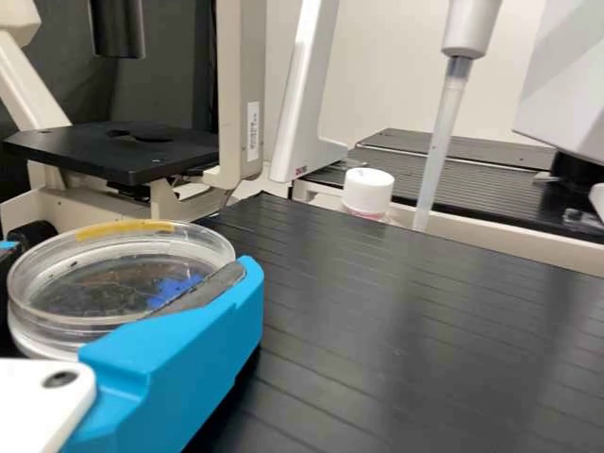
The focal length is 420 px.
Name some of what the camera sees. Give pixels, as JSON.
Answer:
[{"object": "dish", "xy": [114, 274]}, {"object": "small white sticker", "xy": [253, 130]}]

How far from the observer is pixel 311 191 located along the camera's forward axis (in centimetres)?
41.5
